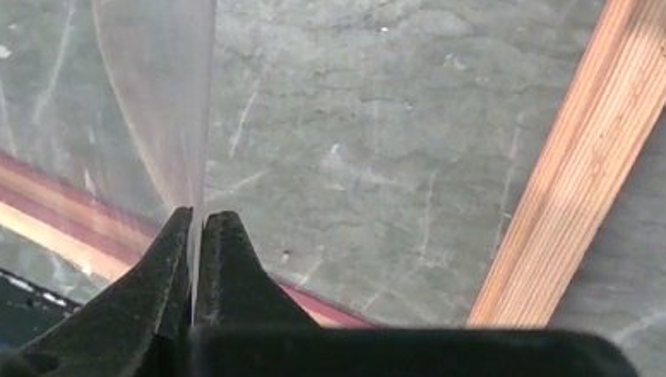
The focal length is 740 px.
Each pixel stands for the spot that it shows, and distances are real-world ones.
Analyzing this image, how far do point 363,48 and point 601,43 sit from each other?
0.217 ft

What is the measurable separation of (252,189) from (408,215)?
0.06 m

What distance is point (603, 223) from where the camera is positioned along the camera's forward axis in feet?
0.76

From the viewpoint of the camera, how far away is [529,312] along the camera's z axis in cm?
25.3

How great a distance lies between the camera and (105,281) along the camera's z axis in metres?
0.34

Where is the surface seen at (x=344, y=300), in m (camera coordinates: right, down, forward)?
(0.003, 0.042, 0.290)

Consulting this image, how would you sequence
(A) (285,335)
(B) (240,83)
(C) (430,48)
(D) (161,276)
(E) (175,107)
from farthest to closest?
1. (E) (175,107)
2. (B) (240,83)
3. (C) (430,48)
4. (D) (161,276)
5. (A) (285,335)

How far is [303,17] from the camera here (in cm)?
22.9

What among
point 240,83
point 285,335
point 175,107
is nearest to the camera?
point 285,335

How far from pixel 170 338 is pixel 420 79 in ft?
0.52

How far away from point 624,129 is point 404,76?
0.202ft

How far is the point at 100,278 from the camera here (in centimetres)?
34.1

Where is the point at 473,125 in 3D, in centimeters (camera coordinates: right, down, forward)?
(4.1, -1.9, 22.9)

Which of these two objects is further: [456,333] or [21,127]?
[21,127]

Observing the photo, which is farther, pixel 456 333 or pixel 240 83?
pixel 240 83

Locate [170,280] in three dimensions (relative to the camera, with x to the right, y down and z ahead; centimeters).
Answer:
(-2.2, 1.2, 10.0)

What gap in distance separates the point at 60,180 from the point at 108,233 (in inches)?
1.24

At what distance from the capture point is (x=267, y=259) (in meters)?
0.29

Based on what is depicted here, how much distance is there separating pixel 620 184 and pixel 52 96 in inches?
8.20

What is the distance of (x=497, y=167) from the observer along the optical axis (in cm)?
23.4

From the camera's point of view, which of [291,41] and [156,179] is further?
[156,179]

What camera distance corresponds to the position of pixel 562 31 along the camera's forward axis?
20.4 cm

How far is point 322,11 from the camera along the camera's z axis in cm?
22.5
